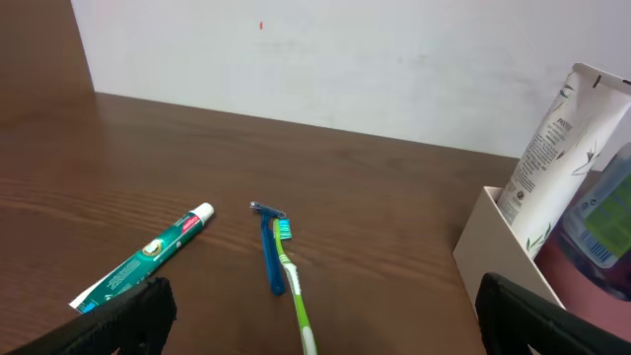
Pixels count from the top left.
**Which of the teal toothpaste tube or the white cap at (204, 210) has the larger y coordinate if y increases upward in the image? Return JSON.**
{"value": "the white cap"}

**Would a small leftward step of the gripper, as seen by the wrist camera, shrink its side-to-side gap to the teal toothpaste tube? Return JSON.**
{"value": "yes"}

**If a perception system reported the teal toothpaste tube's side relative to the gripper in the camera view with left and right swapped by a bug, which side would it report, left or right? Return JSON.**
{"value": "right"}

